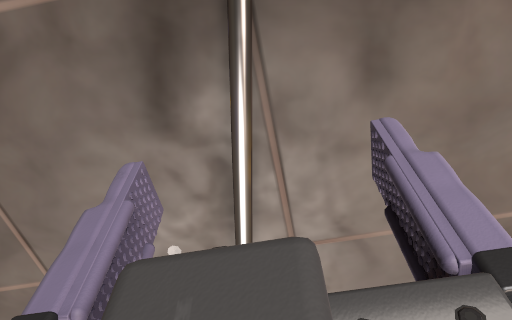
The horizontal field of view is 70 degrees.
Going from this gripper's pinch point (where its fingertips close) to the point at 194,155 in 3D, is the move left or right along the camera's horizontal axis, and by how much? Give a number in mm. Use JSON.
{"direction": "left", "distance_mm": 33}

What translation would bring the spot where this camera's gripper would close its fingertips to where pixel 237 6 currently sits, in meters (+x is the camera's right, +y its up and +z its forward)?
(-0.009, 0.063, -0.016)

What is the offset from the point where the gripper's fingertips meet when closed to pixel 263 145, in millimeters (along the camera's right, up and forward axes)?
(2, 11, 29)

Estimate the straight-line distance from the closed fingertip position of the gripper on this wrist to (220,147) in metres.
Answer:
0.04

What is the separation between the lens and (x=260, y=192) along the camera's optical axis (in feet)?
0.67

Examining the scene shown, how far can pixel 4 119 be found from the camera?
0.18 meters

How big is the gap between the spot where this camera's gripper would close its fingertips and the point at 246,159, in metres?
0.02

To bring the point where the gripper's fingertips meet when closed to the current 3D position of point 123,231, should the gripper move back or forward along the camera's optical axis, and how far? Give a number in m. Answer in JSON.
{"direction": "back", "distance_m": 0.036}

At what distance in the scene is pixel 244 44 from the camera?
149 mm

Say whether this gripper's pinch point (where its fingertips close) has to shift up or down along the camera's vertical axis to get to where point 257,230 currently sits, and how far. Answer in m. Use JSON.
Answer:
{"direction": "down", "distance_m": 0.038}

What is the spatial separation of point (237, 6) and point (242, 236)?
11.9 cm

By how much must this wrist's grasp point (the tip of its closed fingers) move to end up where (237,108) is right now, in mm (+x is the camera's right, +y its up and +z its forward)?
(-10, 26, 4)

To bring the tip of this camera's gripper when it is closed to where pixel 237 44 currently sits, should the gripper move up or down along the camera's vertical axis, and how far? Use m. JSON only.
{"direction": "up", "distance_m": 0.051}

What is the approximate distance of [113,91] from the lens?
0.17m

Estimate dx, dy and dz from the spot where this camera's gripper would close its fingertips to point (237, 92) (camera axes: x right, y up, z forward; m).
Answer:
(-0.009, 0.033, 0.000)

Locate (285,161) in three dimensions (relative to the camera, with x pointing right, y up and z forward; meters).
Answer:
(0.016, -0.001, 0.192)

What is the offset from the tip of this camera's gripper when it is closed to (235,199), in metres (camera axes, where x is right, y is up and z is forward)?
(-0.012, -0.017, 0.032)

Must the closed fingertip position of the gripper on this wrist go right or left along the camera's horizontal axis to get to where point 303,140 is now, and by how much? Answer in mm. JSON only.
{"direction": "right", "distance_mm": 23}
